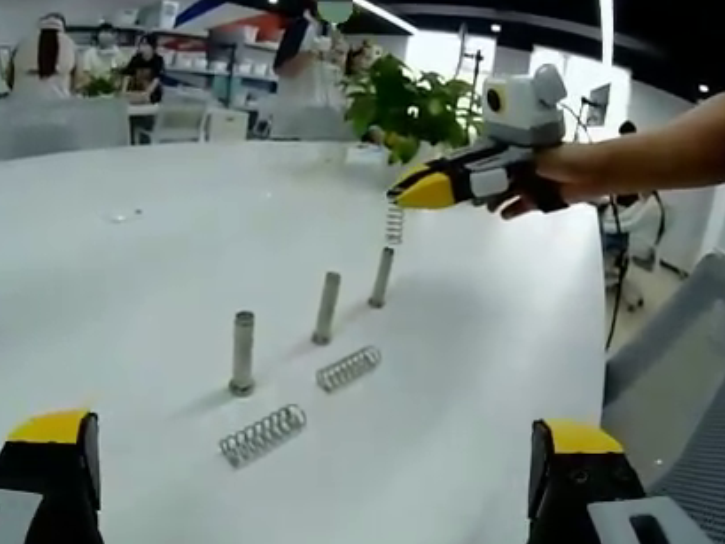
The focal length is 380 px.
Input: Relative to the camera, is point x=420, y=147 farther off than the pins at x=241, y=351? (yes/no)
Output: yes
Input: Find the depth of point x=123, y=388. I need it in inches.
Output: That's 7.6 in.
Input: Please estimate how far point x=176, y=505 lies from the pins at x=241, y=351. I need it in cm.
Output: Best guess: 9.8 cm.
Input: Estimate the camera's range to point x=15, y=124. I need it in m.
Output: Roughly 0.624 m from the viewpoint.
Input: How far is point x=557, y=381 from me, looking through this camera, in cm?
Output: 28.9 cm from the camera.
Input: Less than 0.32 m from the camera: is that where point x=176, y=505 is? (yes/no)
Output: yes
